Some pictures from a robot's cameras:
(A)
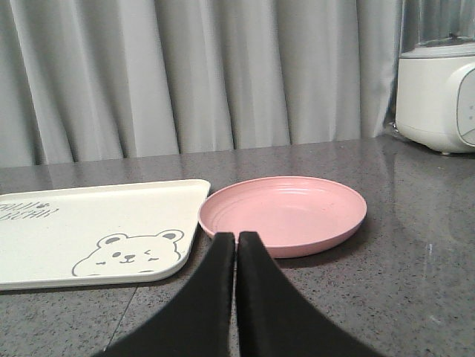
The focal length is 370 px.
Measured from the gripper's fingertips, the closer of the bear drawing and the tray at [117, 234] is the bear drawing.
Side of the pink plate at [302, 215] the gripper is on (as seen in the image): left
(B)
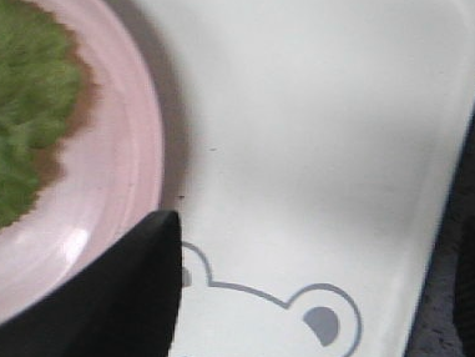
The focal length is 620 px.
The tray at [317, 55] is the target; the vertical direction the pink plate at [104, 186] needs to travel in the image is up.
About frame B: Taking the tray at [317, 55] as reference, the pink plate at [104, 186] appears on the left side in the photo.
